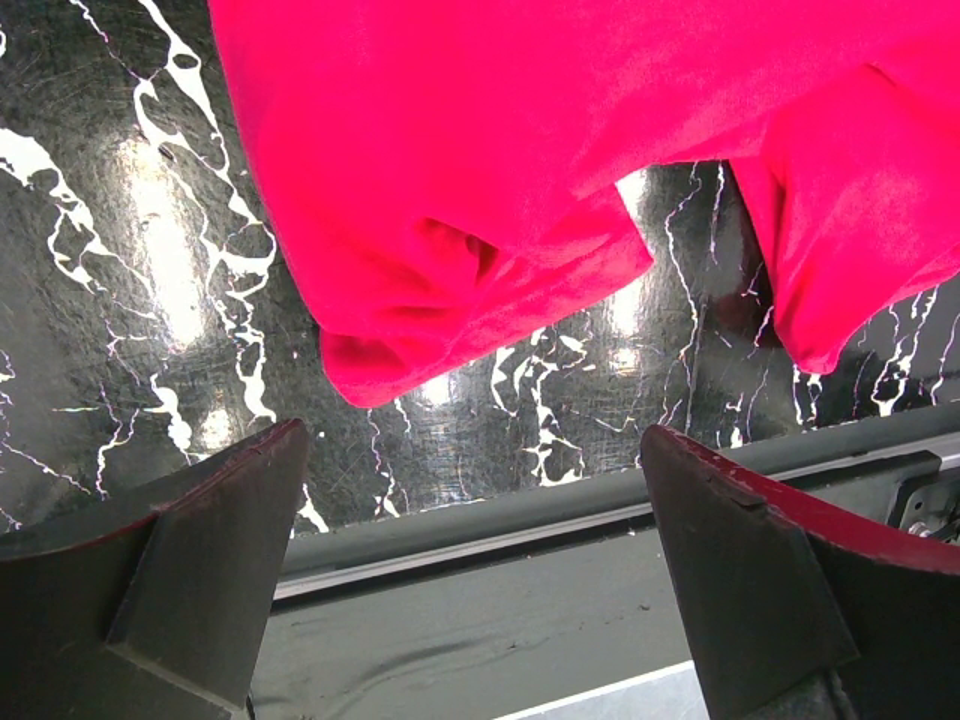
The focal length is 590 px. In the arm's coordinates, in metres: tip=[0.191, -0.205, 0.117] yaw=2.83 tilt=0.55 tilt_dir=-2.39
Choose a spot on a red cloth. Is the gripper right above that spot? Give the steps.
Red cloth: pixel (438, 146)
Spot straight below the gripper: (420, 347)
Gap right in the picture ≈ 0.005 m
Gap up in the picture ≈ 0.069 m
Picture right, in the arm's axes = (cos(yaw), sin(yaw)) = (cos(2.83), sin(2.83)) = (-0.952, 0.307)
Picture up, in the arm's axes = (-sin(yaw), cos(yaw)) = (-0.307, -0.952)
Move = gap right × picture right + gap up × picture up = 0.005 × (-0.952, 0.307) + 0.069 × (-0.307, -0.952) = (-0.026, -0.064) m
Target = tip + move = (0.191, -0.205) + (-0.026, -0.064) = (0.165, -0.269) m
Distance to move = √((-0.026)² + (-0.064)²) = 0.069 m
Lined up (within 0.02 m)? 0.069 ≥ 0.02, so no
